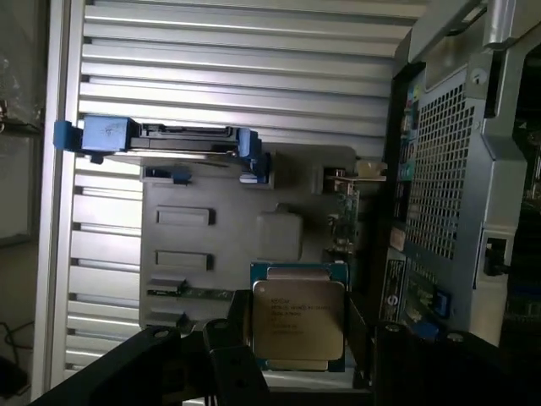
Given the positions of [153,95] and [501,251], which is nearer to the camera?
[501,251]

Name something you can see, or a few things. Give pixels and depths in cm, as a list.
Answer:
- cpu (297,317): 13.4 cm

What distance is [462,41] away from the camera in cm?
21.4

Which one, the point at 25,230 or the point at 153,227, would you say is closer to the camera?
the point at 153,227

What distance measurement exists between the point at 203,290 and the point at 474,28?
0.309m

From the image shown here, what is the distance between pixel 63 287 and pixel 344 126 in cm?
35.1

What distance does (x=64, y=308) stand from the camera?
14.50 inches

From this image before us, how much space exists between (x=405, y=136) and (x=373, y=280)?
144mm

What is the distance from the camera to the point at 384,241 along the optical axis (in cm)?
32.7

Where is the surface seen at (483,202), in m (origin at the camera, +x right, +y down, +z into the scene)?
(0.111, -0.002, 0.172)

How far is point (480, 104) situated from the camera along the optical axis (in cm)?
18.4

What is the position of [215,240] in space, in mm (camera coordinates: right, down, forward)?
(-56, 35, 344)

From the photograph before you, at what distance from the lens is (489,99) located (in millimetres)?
182

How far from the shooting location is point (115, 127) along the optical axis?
0.624 feet

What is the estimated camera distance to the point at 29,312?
4.045 feet

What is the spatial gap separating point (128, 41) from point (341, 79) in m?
0.227

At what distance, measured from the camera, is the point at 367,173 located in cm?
21.7

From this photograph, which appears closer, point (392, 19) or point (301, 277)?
point (301, 277)
